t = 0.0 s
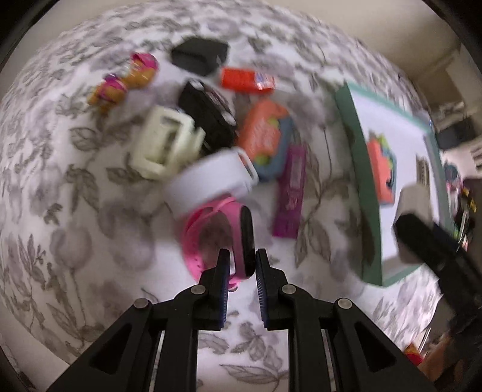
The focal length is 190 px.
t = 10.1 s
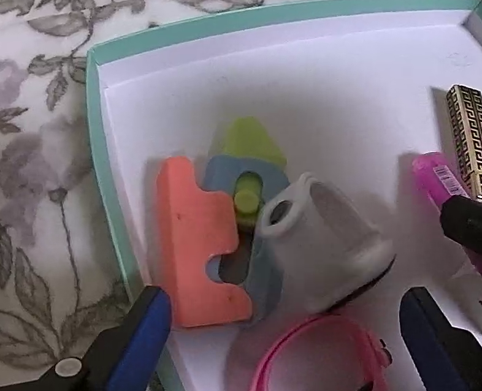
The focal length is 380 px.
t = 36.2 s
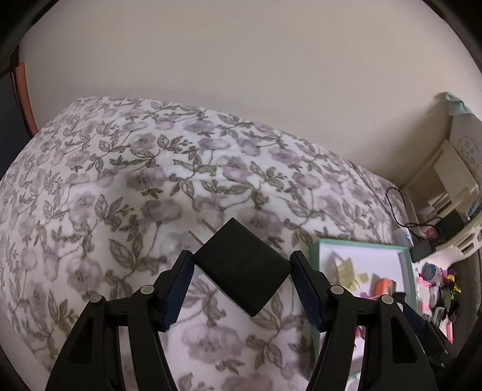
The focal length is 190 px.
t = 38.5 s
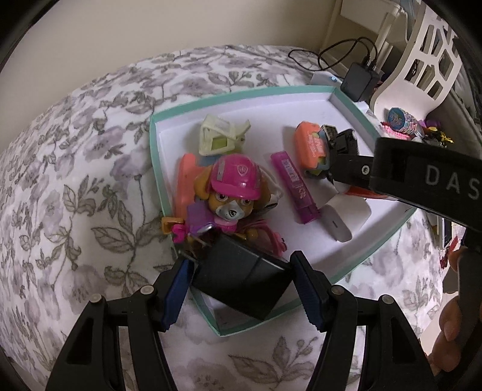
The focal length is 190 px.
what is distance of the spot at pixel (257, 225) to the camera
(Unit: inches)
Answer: 5.9 inches
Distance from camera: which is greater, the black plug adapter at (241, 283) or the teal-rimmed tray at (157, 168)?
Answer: the teal-rimmed tray
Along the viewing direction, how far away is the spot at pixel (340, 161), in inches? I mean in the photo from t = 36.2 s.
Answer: 17.8 inches
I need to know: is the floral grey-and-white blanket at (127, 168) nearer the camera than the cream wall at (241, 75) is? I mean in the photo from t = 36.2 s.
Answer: yep
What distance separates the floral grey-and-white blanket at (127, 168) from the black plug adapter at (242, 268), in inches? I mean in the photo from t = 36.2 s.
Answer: 12.4 inches
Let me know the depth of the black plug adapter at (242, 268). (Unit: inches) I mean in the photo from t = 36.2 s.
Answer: 4.1 inches
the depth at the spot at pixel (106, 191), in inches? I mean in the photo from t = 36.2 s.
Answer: 10.4 inches
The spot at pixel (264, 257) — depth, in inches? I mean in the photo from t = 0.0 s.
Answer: 4.1 inches
